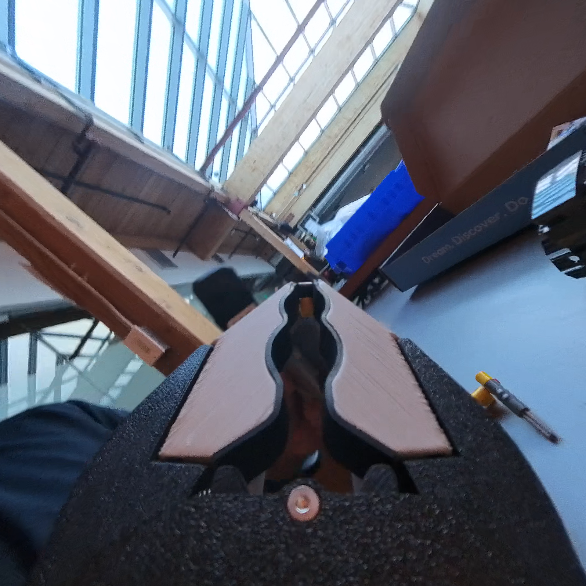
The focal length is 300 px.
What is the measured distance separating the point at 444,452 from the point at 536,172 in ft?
1.048

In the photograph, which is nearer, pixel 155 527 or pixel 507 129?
pixel 155 527

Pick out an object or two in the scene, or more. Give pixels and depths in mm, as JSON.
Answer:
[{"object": "yellow-ended pin", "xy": [510, 404], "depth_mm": 150}]

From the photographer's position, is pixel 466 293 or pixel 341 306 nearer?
pixel 341 306

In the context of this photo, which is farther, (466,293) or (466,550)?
(466,293)

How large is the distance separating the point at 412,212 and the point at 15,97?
287.7cm

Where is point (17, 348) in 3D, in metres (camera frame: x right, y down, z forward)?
(-2.448, 0.515, 2.720)

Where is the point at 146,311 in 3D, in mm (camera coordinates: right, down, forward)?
(-452, 63, 942)

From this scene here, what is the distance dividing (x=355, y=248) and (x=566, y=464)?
665 millimetres

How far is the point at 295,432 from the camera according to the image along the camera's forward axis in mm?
246

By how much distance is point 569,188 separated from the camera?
0.164 metres

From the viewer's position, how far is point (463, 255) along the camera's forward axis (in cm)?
37.8

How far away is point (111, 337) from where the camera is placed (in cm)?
355.9

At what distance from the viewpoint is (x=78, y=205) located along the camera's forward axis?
11.302ft

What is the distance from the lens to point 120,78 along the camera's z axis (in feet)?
13.574

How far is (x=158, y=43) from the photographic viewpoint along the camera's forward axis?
173.19 inches

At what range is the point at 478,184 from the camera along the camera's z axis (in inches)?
20.75

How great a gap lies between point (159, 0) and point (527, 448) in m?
5.839
